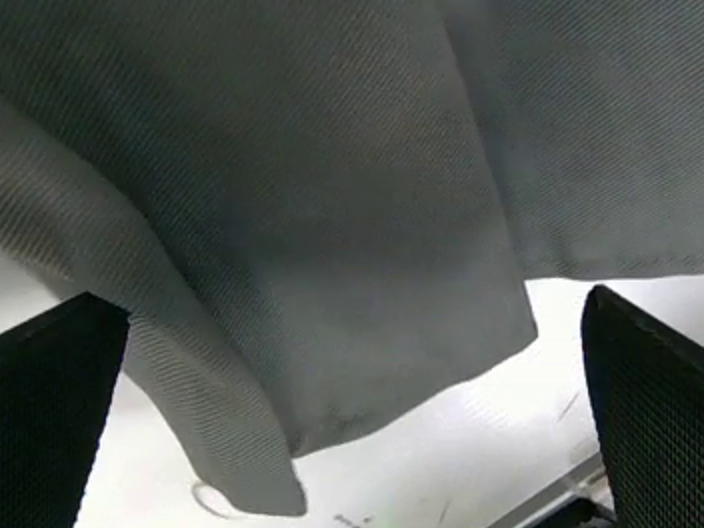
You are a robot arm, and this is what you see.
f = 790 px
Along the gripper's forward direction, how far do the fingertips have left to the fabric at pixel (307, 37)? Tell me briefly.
About 2 centimetres.
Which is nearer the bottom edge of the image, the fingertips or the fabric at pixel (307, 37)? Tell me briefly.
The fingertips are nearer the bottom of the image than the fabric at pixel (307, 37).
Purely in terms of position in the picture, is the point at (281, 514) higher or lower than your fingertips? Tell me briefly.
The point at (281, 514) is lower in the picture.
